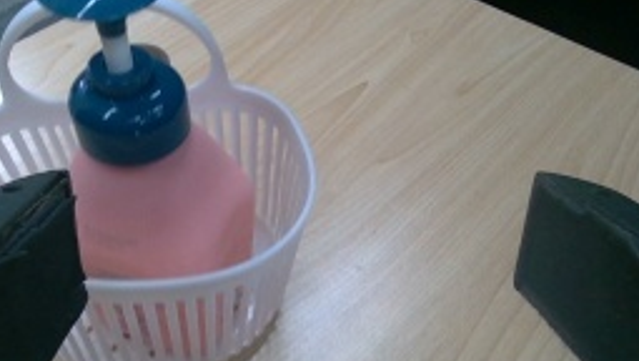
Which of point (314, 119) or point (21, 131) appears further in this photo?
point (314, 119)

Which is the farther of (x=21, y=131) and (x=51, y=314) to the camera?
(x=21, y=131)

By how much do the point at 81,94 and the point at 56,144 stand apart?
0.080 metres

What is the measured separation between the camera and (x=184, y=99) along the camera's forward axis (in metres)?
0.172

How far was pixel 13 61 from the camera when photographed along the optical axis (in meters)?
0.375

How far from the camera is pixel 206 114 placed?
0.236 metres

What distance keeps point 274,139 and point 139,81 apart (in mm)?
86

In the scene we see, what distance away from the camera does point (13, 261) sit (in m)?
0.072

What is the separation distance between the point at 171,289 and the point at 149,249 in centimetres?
2.0

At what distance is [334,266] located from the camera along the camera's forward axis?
287mm

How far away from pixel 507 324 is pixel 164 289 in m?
0.182

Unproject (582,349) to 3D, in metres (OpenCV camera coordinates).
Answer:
(0.042, 0.027, 0.089)

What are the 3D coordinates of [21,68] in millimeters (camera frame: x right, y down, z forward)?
(-213, -80, 371)

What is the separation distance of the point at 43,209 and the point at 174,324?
11.6 centimetres

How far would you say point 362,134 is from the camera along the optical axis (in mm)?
356

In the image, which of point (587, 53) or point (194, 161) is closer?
point (194, 161)

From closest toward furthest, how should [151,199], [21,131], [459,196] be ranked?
[151,199], [21,131], [459,196]

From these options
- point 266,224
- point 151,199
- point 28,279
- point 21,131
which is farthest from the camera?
point 266,224

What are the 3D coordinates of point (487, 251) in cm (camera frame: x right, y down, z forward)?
(9.0, 3.9, 30.3)

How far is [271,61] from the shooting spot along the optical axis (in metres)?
0.398

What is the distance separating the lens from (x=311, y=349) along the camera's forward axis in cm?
25.6

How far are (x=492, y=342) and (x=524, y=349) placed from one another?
0.050ft

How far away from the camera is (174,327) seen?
0.191 metres
